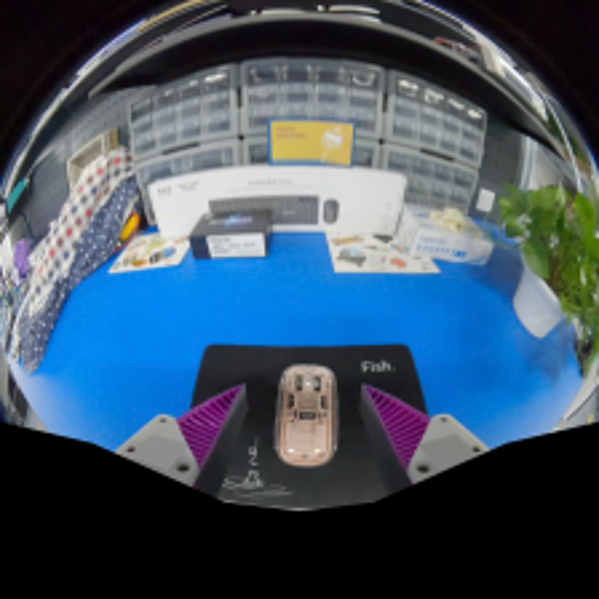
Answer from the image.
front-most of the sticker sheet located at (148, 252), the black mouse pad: The black mouse pad
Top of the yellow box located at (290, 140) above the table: 9.0 inches
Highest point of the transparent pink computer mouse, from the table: 1.1 inches
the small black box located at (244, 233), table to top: 2.2 inches
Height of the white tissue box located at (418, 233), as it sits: 2.8 inches
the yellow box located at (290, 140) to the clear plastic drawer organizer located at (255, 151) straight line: 4.0 inches
